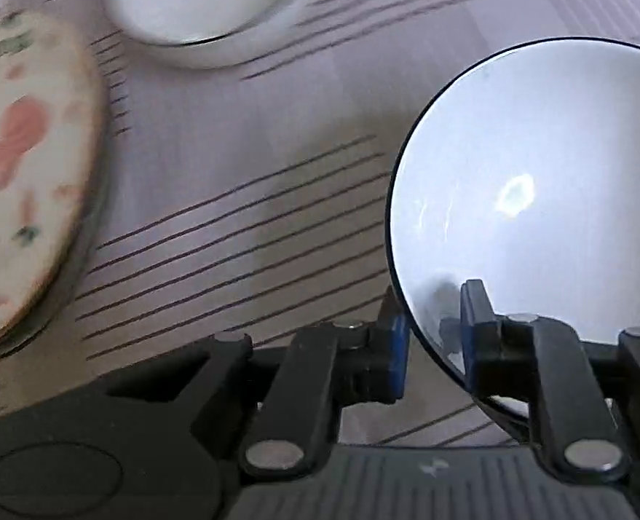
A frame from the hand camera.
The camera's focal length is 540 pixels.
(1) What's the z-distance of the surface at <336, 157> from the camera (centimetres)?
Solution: ~26.9 centimetres
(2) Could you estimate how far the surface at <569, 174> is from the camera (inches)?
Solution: ~6.9 inches
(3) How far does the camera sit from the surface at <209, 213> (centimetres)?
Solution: ~27.3 centimetres
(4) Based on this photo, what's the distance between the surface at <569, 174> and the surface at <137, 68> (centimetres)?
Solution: ~25.0 centimetres
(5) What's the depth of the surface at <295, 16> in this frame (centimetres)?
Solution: ~26.0 centimetres
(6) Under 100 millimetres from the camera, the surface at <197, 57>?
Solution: No
